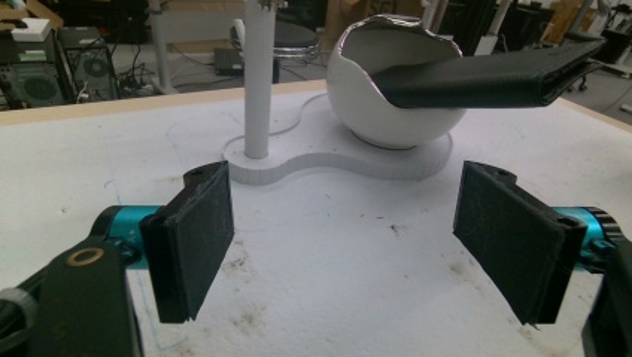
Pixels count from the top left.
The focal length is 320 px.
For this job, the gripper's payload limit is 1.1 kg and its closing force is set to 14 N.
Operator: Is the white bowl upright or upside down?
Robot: Upright, tilted a little
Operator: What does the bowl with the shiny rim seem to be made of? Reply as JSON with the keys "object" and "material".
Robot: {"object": "bowl", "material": "glazed ceramic"}
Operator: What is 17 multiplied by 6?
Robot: 102
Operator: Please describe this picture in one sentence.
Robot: Two black gripper fingers reach over a scuffed white tabletop towards a white bowl with a wavy silvery rim and a flat black wallet-like item resting in it, with computers and clutter in the background.
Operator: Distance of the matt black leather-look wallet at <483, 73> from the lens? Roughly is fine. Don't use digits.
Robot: twenty-one centimetres
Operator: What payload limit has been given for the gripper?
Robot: 1.1 kg
